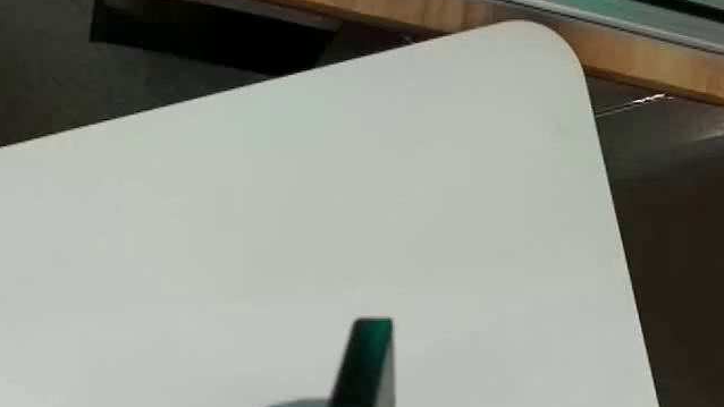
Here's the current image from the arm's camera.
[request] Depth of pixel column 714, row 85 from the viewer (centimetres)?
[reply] around 59.5cm
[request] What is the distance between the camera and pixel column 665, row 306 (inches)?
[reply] around 38.8in
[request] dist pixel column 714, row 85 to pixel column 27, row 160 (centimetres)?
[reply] around 45.9cm
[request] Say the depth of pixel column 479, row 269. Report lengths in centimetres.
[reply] around 51.6cm
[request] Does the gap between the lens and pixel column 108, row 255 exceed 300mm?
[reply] yes
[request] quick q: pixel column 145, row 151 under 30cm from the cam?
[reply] no
